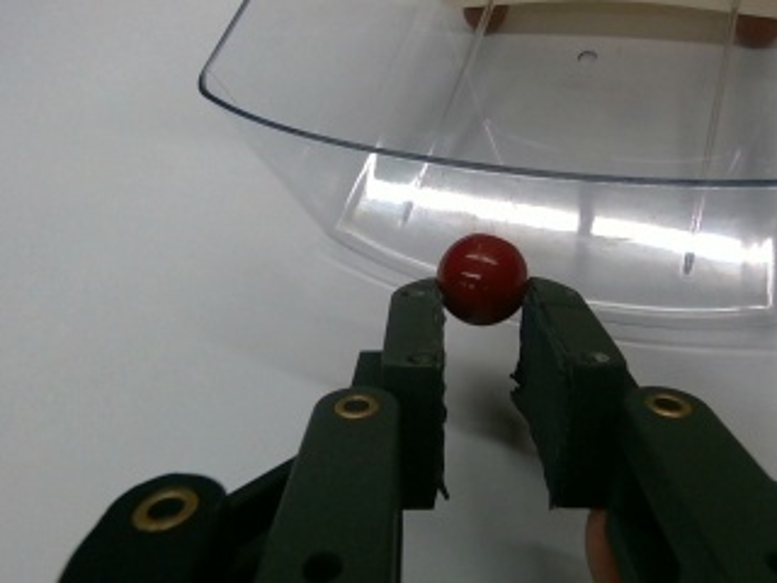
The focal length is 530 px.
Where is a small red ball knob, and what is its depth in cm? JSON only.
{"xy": [481, 278], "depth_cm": 8.4}
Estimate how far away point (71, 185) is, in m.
0.199
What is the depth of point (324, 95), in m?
0.199
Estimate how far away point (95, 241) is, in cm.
17.8
